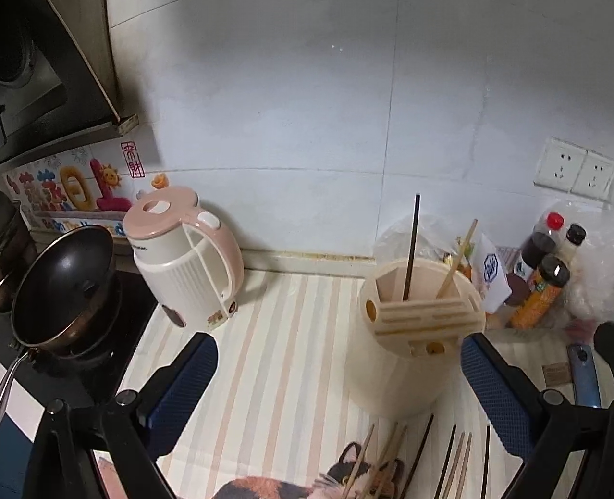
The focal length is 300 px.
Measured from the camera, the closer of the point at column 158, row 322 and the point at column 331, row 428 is the point at column 331, row 428.
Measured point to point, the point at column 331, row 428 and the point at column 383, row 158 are 15.9in apart.
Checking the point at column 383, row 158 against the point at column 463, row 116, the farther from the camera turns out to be the point at column 383, row 158.
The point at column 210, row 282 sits 18.0in from the camera.
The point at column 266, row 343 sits 19.0in from the camera.
